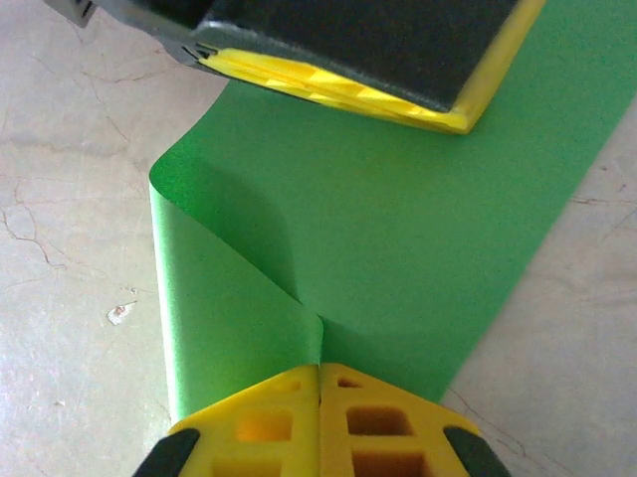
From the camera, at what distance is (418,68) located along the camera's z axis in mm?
53

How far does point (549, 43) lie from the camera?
9.3cm

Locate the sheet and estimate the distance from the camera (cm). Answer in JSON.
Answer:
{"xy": [418, 220], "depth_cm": 9.6}

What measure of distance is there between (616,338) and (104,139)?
15.7 cm

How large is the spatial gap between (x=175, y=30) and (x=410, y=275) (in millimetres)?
71

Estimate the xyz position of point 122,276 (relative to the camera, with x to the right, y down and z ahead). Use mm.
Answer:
(-60, 12, 123)

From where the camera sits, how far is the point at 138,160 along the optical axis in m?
0.129

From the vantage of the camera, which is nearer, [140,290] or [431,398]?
[431,398]

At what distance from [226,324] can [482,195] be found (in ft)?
0.233

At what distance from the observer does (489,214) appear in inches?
3.59

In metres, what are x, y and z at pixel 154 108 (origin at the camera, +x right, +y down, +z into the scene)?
(-0.053, -0.044, 0.130)

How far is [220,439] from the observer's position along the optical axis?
61mm

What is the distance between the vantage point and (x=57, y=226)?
0.136 meters

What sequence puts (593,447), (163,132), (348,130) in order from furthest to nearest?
(163,132) → (348,130) → (593,447)

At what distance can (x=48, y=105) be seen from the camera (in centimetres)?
14.8

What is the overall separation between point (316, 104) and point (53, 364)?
0.385 feet

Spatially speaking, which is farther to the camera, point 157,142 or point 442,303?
point 157,142

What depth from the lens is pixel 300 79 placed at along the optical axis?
0.225ft
